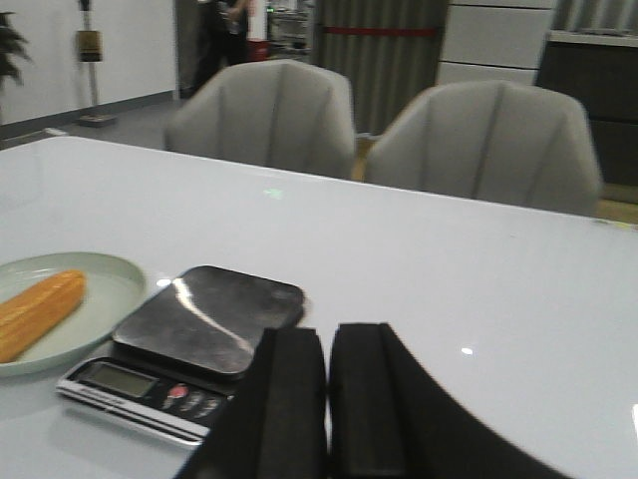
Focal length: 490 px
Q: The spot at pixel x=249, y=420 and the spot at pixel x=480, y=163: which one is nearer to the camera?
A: The spot at pixel x=249, y=420.
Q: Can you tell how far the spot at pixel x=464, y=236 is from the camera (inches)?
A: Roughly 28.4 inches.
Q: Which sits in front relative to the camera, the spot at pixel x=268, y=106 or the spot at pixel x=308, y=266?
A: The spot at pixel x=308, y=266.
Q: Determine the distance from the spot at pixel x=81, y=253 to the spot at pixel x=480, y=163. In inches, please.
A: Roughly 34.1 inches.
